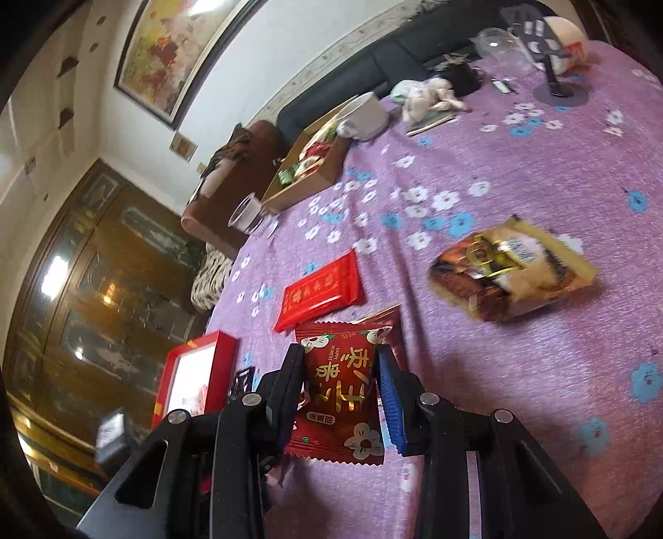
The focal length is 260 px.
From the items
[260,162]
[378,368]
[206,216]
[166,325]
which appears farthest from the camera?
[166,325]

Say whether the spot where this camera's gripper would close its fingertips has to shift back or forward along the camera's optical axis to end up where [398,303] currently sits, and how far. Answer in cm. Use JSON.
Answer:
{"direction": "forward", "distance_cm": 6.3}

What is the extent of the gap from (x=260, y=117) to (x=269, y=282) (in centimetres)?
180.2

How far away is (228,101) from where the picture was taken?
1.429m

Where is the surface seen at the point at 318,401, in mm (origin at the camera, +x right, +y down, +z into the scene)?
(-8, 48, 97)

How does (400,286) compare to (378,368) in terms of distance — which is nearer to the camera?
(378,368)

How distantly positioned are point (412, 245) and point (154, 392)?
131.77 inches

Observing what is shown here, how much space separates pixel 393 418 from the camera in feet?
0.238

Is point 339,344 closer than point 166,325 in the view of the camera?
Yes

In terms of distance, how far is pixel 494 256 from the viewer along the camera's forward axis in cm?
11.8

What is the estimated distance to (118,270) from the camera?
85.96 inches

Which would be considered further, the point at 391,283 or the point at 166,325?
the point at 166,325

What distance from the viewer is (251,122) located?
1605mm

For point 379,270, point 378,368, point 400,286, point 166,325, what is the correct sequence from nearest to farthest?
point 378,368, point 400,286, point 379,270, point 166,325

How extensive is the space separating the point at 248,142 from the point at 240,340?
1.417 m

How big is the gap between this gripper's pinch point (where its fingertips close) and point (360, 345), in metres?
0.026

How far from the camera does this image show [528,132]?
0.545ft

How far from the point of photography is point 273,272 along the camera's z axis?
0.366 meters

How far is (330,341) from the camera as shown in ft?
0.362

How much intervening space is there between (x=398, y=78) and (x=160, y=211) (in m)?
3.132

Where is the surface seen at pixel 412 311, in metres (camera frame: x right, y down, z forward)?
(0.054, 0.019, 0.179)

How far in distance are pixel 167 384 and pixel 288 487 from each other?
0.415m

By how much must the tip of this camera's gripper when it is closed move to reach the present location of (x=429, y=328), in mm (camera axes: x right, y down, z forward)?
(61, -7, 36)

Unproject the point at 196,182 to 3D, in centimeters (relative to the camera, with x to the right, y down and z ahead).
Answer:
(-157.2, -114.0, 234.1)

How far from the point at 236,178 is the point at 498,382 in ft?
5.089

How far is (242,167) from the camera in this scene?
1.346 metres

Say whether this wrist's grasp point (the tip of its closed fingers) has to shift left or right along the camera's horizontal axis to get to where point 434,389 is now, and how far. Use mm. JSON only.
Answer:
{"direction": "right", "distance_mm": 59}
